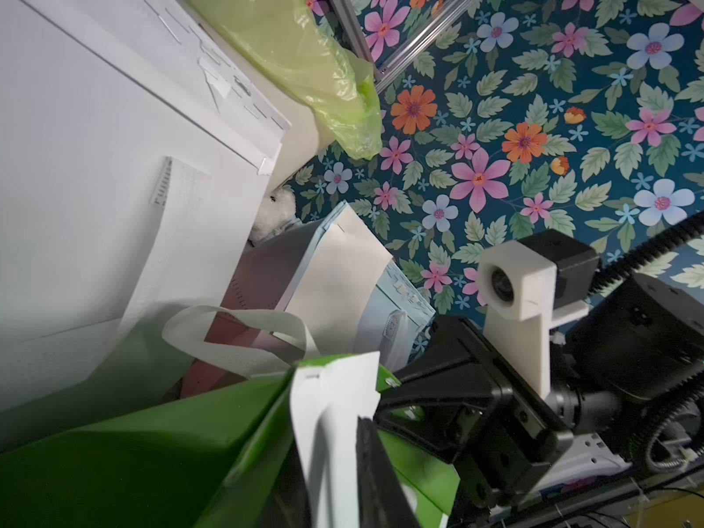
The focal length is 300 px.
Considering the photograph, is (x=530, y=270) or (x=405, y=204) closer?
(x=530, y=270)

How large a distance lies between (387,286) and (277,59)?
9.23 inches

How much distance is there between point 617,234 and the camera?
654mm

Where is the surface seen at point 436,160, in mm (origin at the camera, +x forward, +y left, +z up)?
(784, -218, 254)

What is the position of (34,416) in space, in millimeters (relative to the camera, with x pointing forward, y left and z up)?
(130, 147, -66)

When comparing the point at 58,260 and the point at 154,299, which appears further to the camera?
the point at 154,299

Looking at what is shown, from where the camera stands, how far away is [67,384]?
5.31 inches

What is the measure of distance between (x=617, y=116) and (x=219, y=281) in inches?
33.76

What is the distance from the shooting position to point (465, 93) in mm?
764

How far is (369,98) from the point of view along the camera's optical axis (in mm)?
346

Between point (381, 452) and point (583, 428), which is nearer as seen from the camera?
point (381, 452)

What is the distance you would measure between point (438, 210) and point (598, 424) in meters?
0.620

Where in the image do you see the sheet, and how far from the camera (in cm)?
(330, 411), 8.1 cm

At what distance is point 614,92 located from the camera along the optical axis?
0.660 m

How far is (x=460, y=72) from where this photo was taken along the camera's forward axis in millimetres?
769

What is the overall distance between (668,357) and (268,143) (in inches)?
10.65

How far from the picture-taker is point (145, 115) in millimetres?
141

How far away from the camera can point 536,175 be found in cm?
70.5
